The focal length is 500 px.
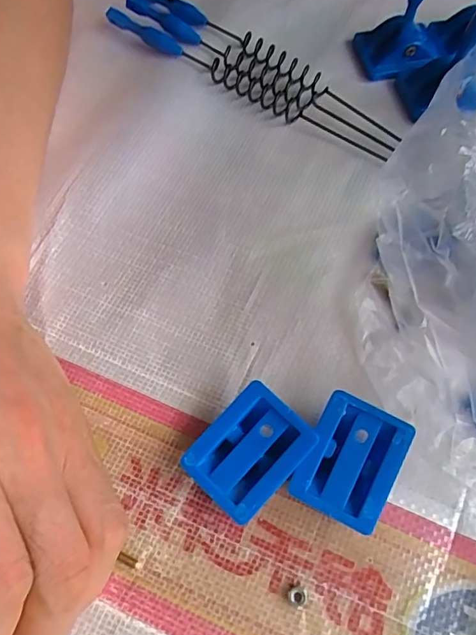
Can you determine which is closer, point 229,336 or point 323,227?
point 229,336

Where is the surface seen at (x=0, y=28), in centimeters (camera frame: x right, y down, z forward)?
(-10.5, -12.7, 22.0)

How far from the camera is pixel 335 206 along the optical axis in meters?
0.25

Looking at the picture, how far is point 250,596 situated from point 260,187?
0.18 metres

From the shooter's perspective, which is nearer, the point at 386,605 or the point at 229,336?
the point at 386,605

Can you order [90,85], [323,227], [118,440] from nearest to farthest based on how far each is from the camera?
[118,440] → [323,227] → [90,85]

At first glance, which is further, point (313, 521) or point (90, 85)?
point (90, 85)

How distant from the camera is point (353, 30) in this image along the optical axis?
30.3cm

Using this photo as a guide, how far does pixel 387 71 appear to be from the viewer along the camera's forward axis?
28.6 cm

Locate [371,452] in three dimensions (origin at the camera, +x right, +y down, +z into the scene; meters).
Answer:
(0.052, 0.052, 0.193)

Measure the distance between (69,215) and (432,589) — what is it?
0.740 feet

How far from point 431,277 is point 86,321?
0.15 meters

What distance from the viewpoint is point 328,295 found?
230 millimetres

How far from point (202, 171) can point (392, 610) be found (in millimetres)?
213

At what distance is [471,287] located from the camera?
169 mm

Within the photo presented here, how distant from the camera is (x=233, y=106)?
0.28 m

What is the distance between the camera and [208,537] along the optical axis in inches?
7.56

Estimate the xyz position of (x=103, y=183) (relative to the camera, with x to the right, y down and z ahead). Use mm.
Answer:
(-69, -68, 255)

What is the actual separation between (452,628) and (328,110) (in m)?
0.25

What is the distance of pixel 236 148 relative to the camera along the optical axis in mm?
266

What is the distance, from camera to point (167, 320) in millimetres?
226

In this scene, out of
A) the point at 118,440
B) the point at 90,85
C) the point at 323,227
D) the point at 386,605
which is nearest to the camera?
the point at 386,605

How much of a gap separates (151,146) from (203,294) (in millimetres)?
94
